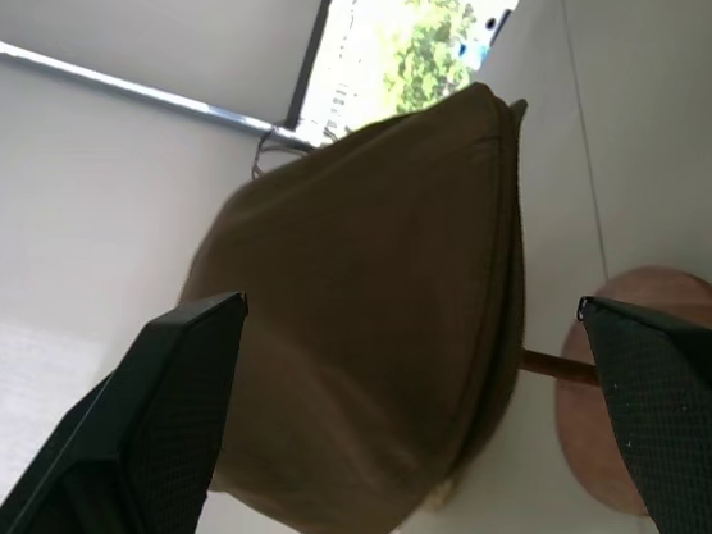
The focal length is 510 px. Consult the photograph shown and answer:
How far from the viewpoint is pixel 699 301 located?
0.244 meters

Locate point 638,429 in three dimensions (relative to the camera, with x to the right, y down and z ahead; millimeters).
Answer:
(47, 27, 83)

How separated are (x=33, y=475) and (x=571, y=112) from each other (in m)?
0.462

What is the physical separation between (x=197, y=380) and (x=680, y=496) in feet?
0.242

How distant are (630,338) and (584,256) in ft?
0.960

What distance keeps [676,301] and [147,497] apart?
27.1 centimetres

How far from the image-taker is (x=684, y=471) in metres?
0.071

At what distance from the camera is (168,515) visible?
0.068m

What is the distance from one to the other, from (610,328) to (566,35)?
480 millimetres

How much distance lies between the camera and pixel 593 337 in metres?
0.103

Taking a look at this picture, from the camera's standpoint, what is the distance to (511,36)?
656 mm

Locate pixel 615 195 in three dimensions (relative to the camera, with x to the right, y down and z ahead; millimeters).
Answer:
(176, -49, 339)

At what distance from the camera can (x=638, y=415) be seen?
0.083 m

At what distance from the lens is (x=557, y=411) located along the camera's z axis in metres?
0.328

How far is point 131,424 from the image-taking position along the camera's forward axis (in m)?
0.061

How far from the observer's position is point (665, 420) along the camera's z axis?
0.247 ft

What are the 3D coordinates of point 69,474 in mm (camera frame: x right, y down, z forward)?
(-33, 24, 57)
